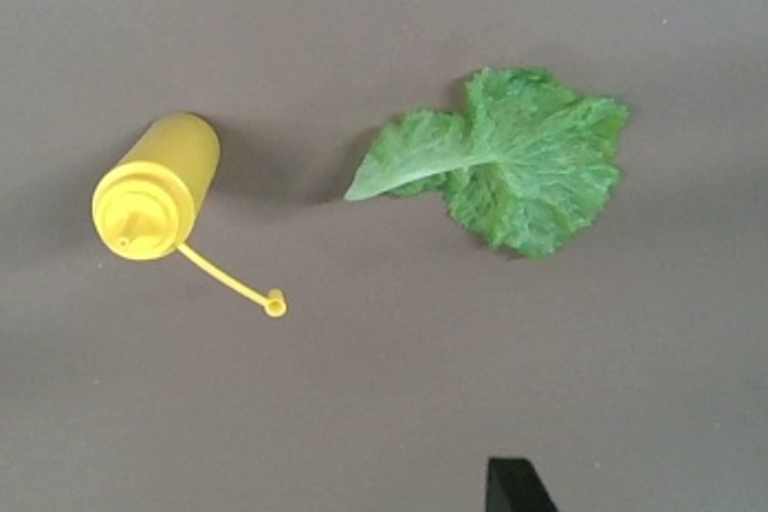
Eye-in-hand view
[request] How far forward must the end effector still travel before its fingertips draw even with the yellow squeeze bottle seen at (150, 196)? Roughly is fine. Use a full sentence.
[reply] Only counting the approach direction, the yellow squeeze bottle seen at (150, 196) is forward of the fingertip plane by 22 cm.
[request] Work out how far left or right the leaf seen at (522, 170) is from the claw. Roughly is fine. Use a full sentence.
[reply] To be in line with the leaf seen at (522, 170), the fingertips should slide 15 cm to the right.
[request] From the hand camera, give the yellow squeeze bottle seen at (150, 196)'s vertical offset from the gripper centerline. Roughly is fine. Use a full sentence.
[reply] According to the wrist camera, the yellow squeeze bottle seen at (150, 196) sits relative to the claw's center line at 2 cm up.
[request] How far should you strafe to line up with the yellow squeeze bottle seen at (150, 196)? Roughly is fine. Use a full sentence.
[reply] The sideways correction needed to align the end effector with the yellow squeeze bottle seen at (150, 196) is 5 cm to the left.
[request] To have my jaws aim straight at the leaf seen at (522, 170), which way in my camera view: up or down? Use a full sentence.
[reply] To line up on the leaf seen at (522, 170), the camera view shows the gripper should go up.
